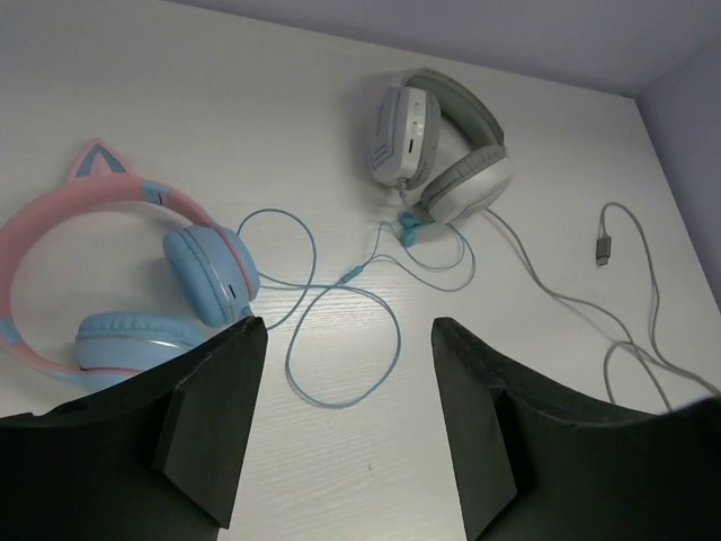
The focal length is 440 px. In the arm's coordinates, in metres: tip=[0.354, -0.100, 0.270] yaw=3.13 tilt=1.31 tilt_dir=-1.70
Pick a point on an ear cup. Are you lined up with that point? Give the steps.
Ear cup: at (204, 265)
Going straight down, the gripper lands at: (234, 405)
Gap right in the image ≈ -0.042 m
Gap up in the image ≈ 0.090 m
Image right, in the arm's axes = (cos(yaw), sin(yaw)) = (cos(3.13), sin(3.13)) = (-1.000, 0.012)
Image up, in the arm's axes = (-sin(yaw), cos(yaw)) = (-0.012, -1.000)
Move = gap right × image right + gap up × image up = -0.042 × (-1.000, 0.012) + 0.090 × (-0.012, -1.000) = (0.041, -0.091) m
New position = tip + move = (0.354, -0.100) + (0.041, -0.091) = (0.395, -0.191) m
Distance to move = √(0.041² + (-0.091)²) = 0.100 m
Lined up (within 0.02 m)? 0.100 ≥ 0.02, so no
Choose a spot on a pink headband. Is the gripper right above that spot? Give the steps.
Pink headband: at (101, 179)
Going straight down, the gripper lands at: (234, 405)
Gap right in the image ≈ -0.128 m
Gap up in the image ≈ 0.167 m
Image right, in the arm's axes = (cos(yaw), sin(yaw)) = (cos(3.13), sin(3.13)) = (-1.000, 0.012)
Image up, in the arm's axes = (-sin(yaw), cos(yaw)) = (-0.012, -1.000)
Move = gap right × image right + gap up × image up = -0.128 × (-1.000, 0.012) + 0.167 × (-0.012, -1.000) = (0.126, -0.169) m
New position = tip + move = (0.354, -0.100) + (0.126, -0.169) = (0.480, -0.269) m
Distance to move = √(0.126² + (-0.169)²) = 0.211 m
Lined up (within 0.02 m)? 0.211 ≥ 0.02, so no
